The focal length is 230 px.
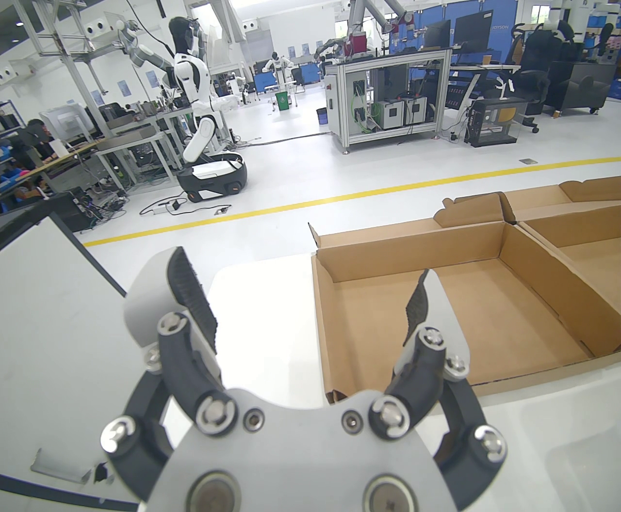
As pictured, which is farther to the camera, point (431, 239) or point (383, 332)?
point (431, 239)

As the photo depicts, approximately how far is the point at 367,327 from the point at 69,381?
494 millimetres

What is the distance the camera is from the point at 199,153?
236.1 cm

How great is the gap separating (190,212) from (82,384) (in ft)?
7.371

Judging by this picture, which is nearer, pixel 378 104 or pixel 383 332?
pixel 383 332

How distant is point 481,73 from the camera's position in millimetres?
2224

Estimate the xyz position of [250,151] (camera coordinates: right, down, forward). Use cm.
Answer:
(-80.7, -166.6, 356.6)

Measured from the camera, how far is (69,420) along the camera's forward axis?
335 mm

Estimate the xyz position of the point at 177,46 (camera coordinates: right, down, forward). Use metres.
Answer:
(-1.085, -1.836, 1.871)

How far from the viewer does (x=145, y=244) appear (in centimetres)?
206.7

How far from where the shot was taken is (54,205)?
2437mm

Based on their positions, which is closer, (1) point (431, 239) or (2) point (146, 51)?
(1) point (431, 239)

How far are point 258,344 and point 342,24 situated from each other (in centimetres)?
656.0

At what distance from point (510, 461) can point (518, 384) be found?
0.072 metres

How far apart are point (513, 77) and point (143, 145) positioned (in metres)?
4.940

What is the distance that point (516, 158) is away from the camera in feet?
6.779

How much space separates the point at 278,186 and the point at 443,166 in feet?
5.367

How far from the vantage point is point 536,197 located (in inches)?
21.36

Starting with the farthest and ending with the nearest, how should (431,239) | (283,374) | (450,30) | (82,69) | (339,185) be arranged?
(82,69) → (450,30) → (339,185) → (431,239) → (283,374)

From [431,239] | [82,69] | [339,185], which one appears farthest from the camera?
[82,69]

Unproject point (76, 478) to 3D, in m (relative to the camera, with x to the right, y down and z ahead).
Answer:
(-0.336, 0.327, 0.295)

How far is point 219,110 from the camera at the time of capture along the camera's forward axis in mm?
1994

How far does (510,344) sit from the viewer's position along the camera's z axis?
27.2 centimetres
